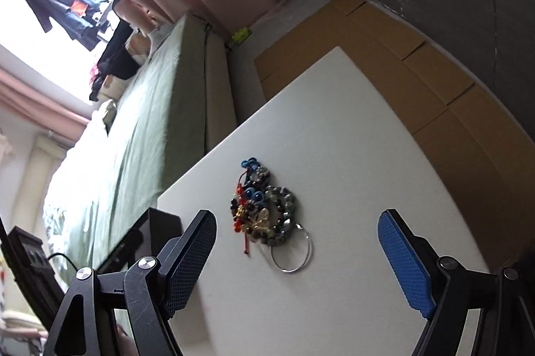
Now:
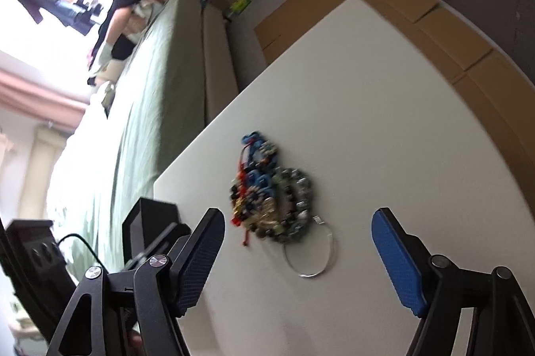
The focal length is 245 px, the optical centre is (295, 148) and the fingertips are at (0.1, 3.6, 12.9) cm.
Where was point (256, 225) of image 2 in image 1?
[252, 229]
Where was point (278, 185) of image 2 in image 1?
[270, 199]
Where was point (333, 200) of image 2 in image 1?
[312, 212]
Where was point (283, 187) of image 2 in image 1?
[273, 201]
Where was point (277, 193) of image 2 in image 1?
[269, 205]
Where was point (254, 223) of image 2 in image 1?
[250, 227]
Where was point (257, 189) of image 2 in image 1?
[253, 202]
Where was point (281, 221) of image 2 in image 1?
[272, 226]
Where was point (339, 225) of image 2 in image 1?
[316, 231]
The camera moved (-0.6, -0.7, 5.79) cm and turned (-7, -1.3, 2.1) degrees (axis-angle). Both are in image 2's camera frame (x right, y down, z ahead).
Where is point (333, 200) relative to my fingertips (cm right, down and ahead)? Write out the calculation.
Match in image 1: (312, 212)
Lens distortion: small
With the camera's turn undone = (312, 212) rotated by (7, 1.3, -2.1) degrees = (319, 180)
Shift in y = 180 − 200 = -20 px
Pixels from centre = 180 − 148 = 32 px
Depth = (focal length × move down − pixels from centre × move ahead) ÷ shift = (245 × (-0.7) − 32 × 5.79) ÷ (-20) = (-171.5 − 185.28) ÷ (-20) = -356.78 ÷ (-20) = 17.8 cm
Right of the camera = (x − centre x) × depth ÷ focal length = (333 − 295) × 17.8 ÷ 245 = 2.8 cm
Down from the camera = (y − centre y) × depth ÷ focal length = (200 − 148) × 17.8 ÷ 245 = 3.8 cm
Offset = (right, down, depth) − fingertips = (2.8, 3.8, 17.8) − (0.1, 3.6, 12.9) = (2.7, 0.2, 4.9) cm
Would closing now pinch that exact spot? no
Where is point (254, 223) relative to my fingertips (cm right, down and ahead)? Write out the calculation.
Match in image 1: (250, 227)
Lens distortion: too large to triangulate
Estimated depth ≈ 19.4 cm
Right of the camera ≈ -3.4 cm
Down from the camera ≈ 6.2 cm
Offset = (right, down, depth) − fingertips = (-3.4, 6.2, 19.4) − (0.1, 3.6, 12.9) = (-3.5, 2.6, 6.5) cm
Would closing now pinch that exact spot? no
